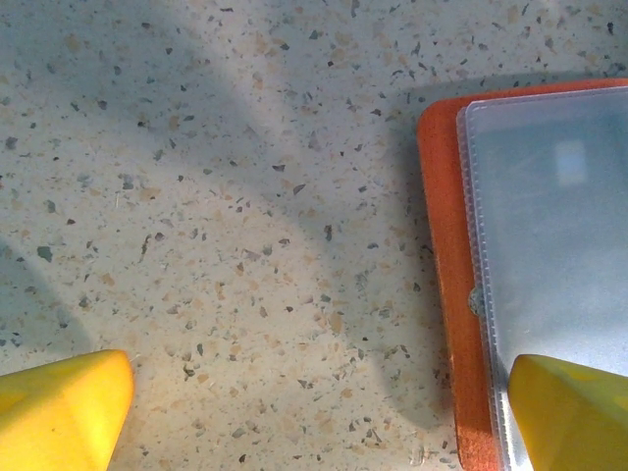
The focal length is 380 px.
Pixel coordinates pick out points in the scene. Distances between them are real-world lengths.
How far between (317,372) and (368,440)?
0.080ft

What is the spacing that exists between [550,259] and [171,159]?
0.106 meters

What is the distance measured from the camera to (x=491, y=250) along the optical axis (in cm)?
10.2

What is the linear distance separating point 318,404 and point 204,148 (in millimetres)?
76

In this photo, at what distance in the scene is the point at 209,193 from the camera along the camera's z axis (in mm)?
101

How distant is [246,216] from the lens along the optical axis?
0.102 m

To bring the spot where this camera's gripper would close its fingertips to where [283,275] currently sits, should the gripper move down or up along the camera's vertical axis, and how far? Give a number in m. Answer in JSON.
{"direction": "up", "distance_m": 0.023}

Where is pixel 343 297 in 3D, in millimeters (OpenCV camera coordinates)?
(8, 17, 105)

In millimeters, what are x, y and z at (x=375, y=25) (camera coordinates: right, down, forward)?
(17, -58, 105)

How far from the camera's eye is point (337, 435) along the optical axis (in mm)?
105

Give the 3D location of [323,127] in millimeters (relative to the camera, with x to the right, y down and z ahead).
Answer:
(3, -29, 104)

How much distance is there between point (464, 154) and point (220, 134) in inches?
2.55

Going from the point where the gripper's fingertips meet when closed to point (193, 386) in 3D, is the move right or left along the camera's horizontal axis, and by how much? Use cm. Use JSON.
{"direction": "left", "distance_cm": 3.3}

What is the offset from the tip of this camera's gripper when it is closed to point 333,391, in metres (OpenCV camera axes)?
(0.004, 0.009, 0.012)

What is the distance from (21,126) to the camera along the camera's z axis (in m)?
0.095

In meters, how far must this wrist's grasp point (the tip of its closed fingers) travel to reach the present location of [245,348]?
0.022

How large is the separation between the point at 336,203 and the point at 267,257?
24 mm

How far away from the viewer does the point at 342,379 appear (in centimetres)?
10.5

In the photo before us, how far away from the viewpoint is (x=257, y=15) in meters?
0.101

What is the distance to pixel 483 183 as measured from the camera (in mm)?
102

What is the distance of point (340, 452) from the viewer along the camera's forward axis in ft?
0.345

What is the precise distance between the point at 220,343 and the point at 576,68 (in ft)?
0.424
